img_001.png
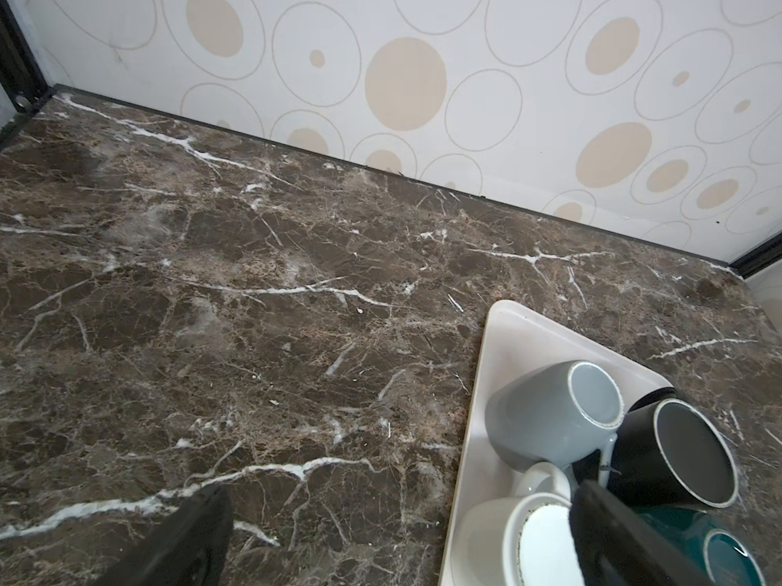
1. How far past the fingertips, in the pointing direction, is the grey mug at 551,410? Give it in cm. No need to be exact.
15
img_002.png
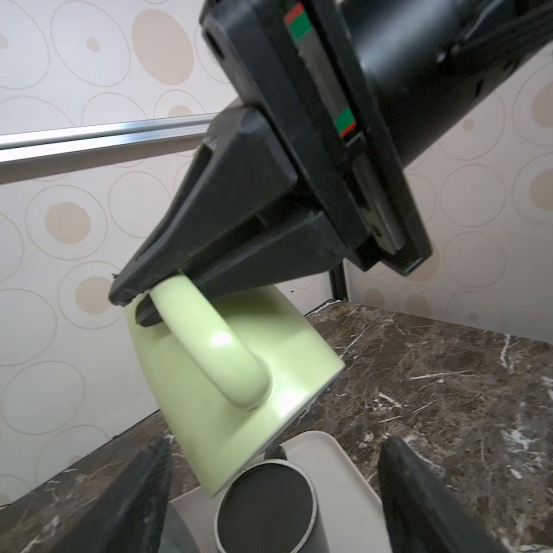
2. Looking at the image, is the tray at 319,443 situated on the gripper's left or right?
right
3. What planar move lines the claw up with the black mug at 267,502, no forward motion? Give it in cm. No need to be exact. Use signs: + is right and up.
(0, -16)
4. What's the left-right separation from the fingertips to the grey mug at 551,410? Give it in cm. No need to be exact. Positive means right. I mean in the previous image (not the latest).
12
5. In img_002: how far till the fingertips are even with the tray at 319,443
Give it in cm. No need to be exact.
20
